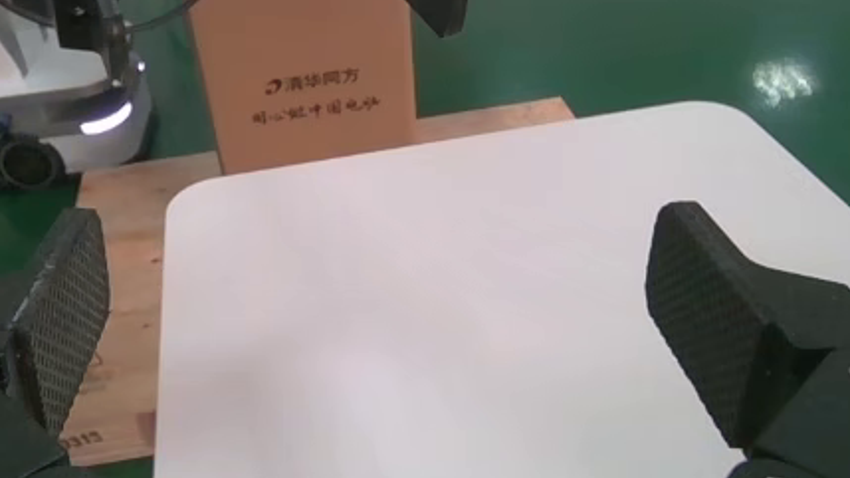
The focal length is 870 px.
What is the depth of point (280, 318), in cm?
64.0
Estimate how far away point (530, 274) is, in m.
0.673
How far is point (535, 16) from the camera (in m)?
2.416
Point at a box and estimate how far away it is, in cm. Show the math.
Location: (298, 20)
Endpoints: (202, 72), (411, 38)
Apparent size = √((411 − 202)² + (72 − 38)²) = 212 px
Actual size ≈ 35.9 cm
Depth = focal length × actual size ÷ apparent size = 870 × 35.9 ÷ 212 = 147.3 cm
